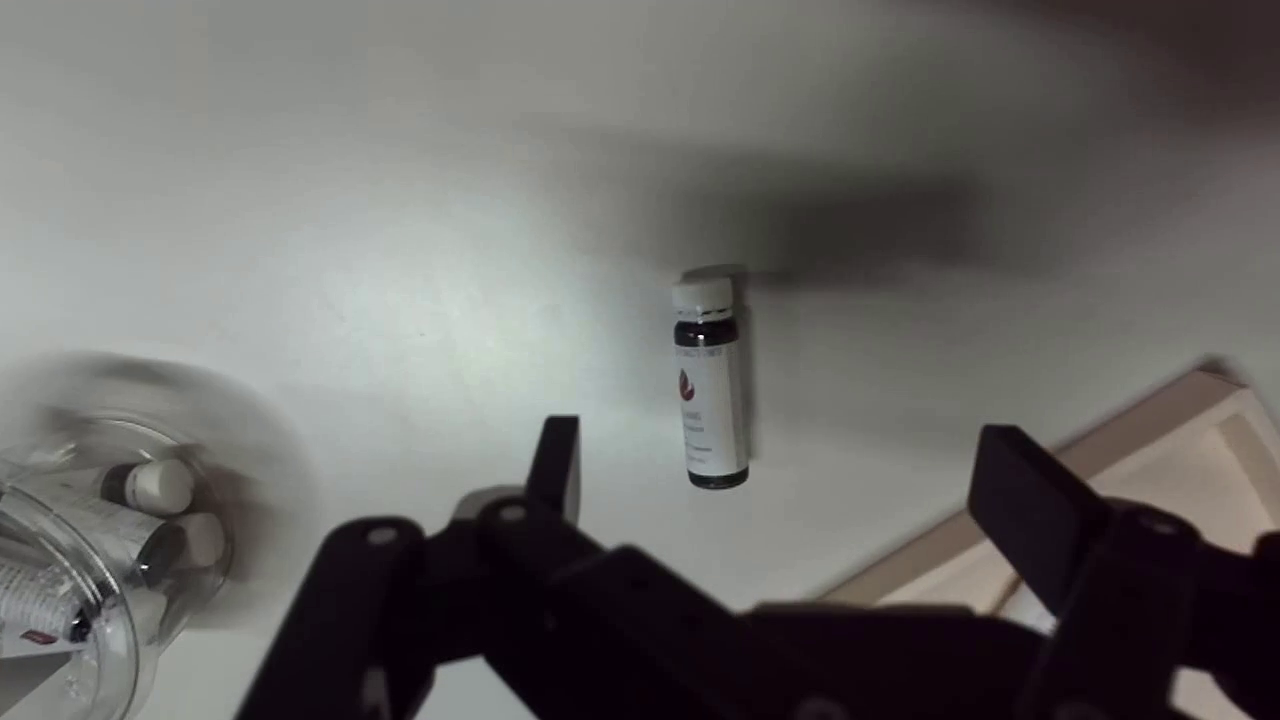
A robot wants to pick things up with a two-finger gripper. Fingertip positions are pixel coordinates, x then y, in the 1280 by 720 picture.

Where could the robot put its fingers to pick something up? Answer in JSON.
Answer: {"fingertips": [[651, 384], [766, 373]]}

